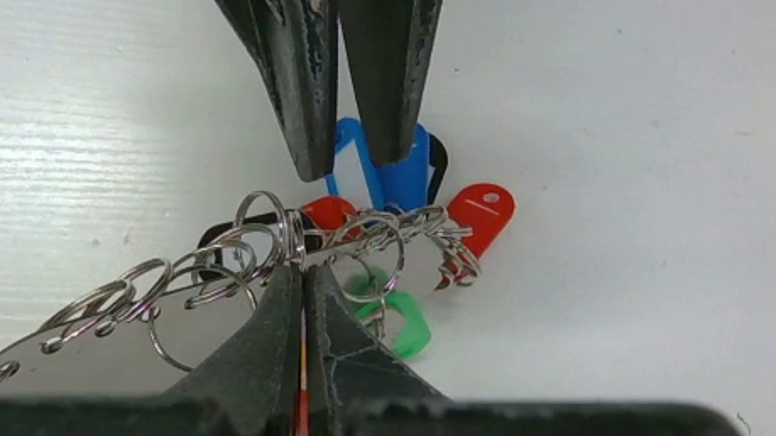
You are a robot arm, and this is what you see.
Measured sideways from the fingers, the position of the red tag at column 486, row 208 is 7cm to the right.
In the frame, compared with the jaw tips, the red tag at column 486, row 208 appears higher.
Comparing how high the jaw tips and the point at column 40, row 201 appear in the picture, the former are lower.
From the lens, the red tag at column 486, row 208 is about 25cm away.
